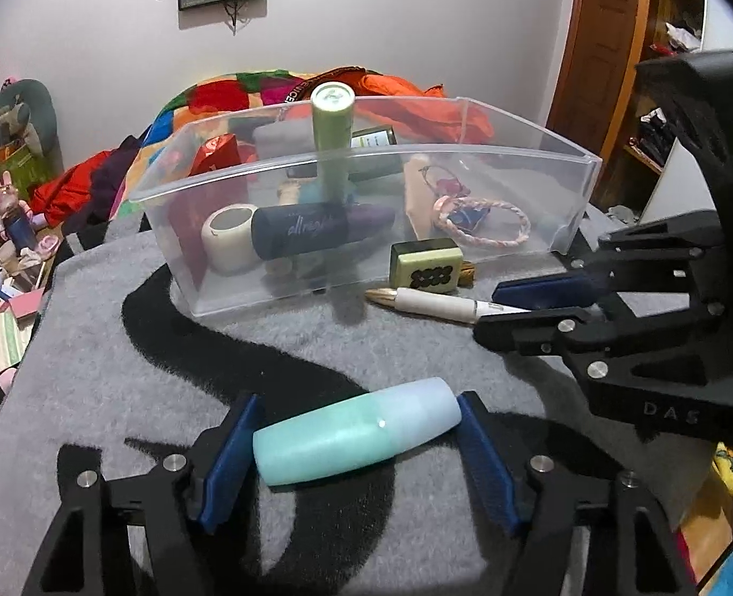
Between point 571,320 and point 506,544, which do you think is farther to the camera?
point 571,320

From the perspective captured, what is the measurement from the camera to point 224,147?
0.662 ft

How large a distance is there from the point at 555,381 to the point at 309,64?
5.850ft

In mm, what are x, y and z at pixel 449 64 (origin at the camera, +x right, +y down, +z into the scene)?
(499, -1392, 1553)

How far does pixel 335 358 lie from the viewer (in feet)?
0.454

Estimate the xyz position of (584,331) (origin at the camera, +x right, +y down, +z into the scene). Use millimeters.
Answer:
(77, 11, 98)

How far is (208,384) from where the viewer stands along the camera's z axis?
4.86 inches

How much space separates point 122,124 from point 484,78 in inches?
83.02

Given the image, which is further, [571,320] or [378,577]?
[571,320]

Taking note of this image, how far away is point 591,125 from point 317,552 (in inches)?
94.06

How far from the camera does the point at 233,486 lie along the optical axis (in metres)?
0.076

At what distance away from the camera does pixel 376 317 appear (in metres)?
0.157

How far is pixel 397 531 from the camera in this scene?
0.278 feet

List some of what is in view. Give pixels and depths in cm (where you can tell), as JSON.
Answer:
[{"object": "clear plastic bin", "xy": [563, 217]}, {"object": "grey fleecy mat", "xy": [91, 353], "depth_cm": 12.9}]

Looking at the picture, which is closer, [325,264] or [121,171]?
[325,264]

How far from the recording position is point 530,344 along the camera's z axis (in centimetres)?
12.1

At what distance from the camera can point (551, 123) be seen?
6.195ft

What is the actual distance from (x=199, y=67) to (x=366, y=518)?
179.2cm
